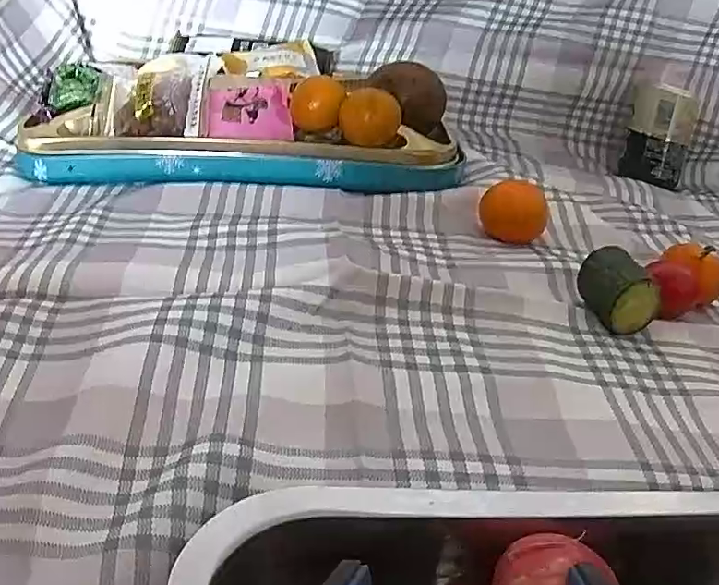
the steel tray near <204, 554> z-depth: 18.4 centimetres
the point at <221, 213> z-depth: 39.5 centimetres
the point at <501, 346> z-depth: 31.1 centimetres
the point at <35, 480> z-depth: 21.0 centimetres
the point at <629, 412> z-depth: 27.9 centimetres
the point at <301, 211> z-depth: 40.3 centimetres
